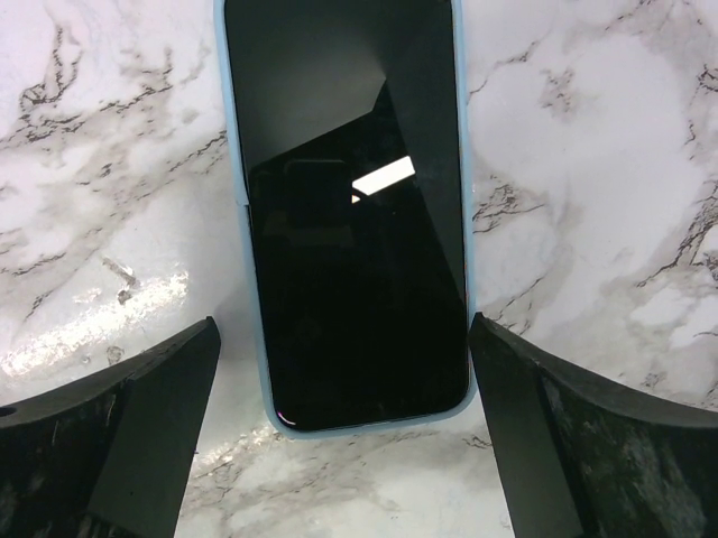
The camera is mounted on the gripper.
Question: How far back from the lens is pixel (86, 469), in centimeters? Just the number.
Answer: 7.8

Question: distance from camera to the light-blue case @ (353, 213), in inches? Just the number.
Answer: 5.6

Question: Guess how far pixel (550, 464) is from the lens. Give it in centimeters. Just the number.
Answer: 8.8

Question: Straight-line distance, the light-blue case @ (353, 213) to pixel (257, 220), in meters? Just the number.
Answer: 0.031

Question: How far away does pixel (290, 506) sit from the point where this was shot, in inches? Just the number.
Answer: 6.6

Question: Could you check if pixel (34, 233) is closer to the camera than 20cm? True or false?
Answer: true

